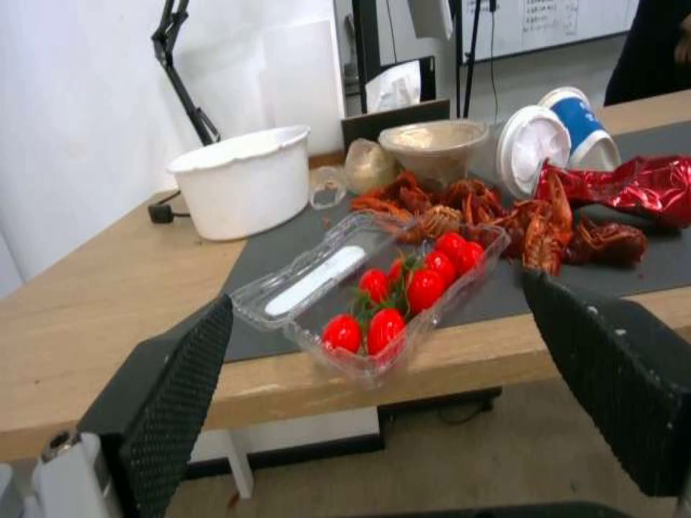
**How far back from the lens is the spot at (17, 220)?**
approx. 86.7 centimeters

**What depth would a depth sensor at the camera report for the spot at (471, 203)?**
approx. 37.4 centimeters

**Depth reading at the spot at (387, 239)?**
approx. 35.8 centimeters

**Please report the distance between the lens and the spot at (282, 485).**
approx. 108.5 centimeters

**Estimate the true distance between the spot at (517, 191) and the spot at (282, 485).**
approx. 97.1 centimeters

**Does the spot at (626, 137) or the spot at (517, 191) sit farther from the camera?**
the spot at (626, 137)

